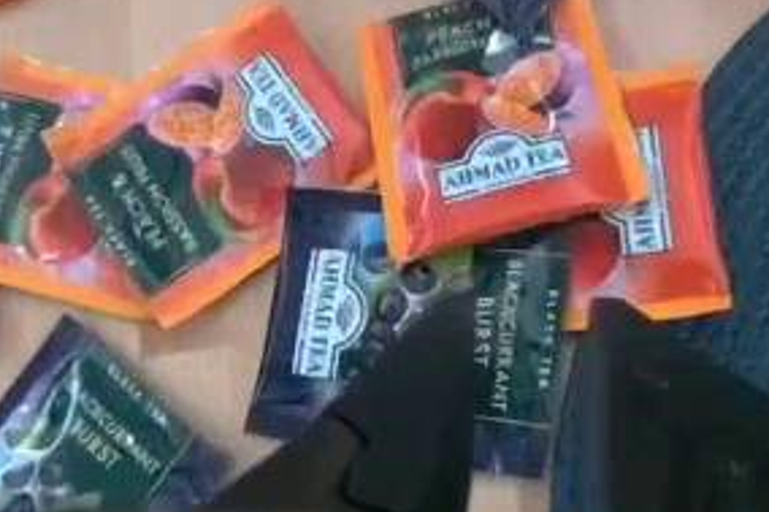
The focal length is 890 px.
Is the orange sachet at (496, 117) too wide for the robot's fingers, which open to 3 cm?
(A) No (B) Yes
(B)
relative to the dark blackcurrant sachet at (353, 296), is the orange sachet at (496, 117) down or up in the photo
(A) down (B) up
(B)
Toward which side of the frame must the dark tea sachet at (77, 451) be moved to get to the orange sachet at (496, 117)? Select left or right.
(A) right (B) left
(A)
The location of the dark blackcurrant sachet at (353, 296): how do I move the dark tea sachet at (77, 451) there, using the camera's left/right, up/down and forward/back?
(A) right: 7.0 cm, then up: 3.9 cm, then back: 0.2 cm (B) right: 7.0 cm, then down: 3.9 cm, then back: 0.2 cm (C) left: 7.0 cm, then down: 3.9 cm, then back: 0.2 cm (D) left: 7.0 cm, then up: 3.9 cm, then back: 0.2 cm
(A)
